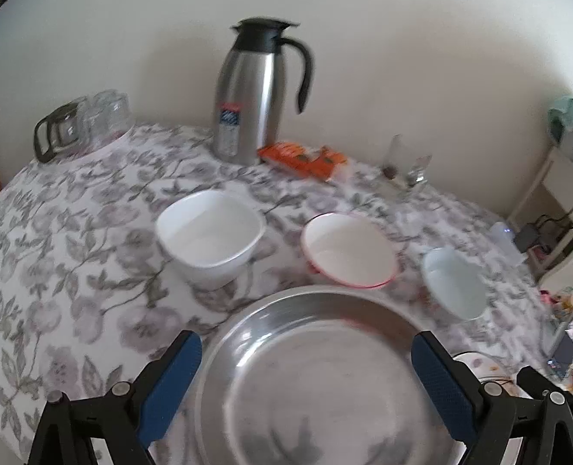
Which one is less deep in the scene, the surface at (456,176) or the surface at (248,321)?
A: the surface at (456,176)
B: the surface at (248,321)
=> B
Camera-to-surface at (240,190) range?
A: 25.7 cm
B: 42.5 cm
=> B
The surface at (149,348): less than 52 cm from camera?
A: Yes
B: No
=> A
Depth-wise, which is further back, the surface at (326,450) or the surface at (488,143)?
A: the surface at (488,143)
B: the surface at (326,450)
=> A
